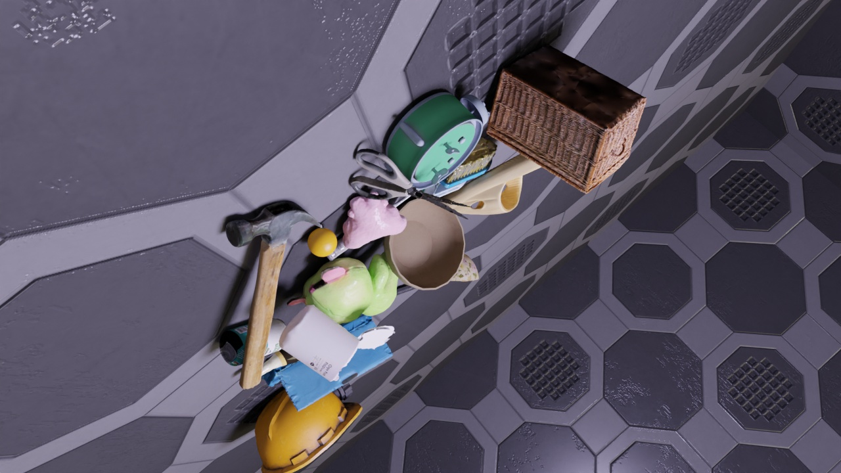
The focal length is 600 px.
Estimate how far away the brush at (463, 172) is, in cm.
94.8
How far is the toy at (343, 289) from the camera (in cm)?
98.1
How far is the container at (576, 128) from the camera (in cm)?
85.6
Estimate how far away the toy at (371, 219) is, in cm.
86.2
